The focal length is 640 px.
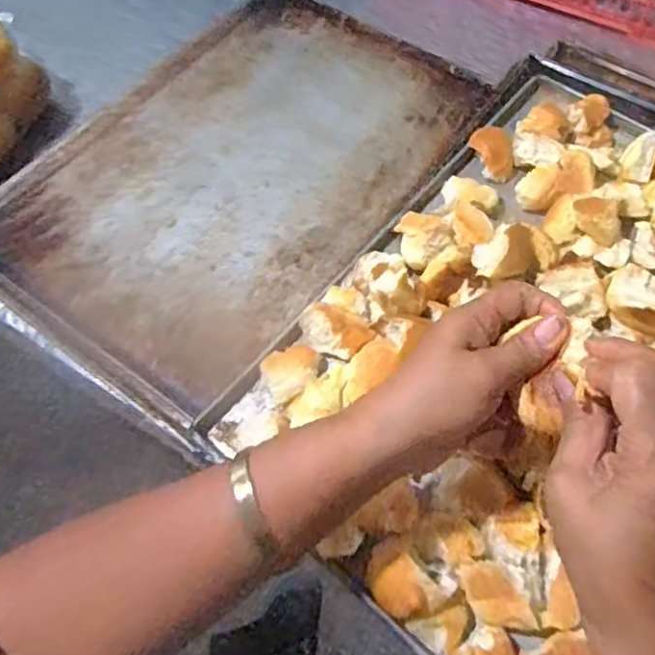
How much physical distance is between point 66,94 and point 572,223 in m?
0.543

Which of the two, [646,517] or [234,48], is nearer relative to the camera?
[646,517]

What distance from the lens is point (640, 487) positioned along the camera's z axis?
268 mm

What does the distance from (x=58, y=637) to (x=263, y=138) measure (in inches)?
17.58

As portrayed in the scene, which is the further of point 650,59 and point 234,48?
point 234,48

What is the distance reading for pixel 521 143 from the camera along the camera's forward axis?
52.1 centimetres

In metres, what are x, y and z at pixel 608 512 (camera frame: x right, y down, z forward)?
(0.121, 0.076, 0.278)

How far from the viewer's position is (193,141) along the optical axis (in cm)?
65.2

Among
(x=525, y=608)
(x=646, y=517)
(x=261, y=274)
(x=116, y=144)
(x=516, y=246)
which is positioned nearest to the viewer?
(x=646, y=517)

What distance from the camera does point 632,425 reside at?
0.887ft

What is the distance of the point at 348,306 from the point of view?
0.485 m

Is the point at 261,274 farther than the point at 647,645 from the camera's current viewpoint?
Yes

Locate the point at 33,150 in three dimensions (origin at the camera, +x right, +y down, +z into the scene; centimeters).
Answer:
(-29.8, -19.0, 68.5)

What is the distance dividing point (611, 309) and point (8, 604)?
37.9 centimetres

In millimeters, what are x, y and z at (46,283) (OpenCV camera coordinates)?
(-243, -48, 611)

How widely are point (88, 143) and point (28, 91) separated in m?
0.073

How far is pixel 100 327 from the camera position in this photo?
1.933 feet

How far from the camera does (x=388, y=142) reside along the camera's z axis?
622 mm

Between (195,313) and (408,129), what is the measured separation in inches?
10.65

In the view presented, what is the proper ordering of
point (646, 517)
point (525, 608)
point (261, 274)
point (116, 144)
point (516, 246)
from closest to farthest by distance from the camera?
point (646, 517) < point (525, 608) < point (516, 246) < point (261, 274) < point (116, 144)

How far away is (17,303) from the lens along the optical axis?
612 millimetres

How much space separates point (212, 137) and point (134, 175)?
84 mm

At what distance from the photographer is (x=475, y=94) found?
24.70 inches
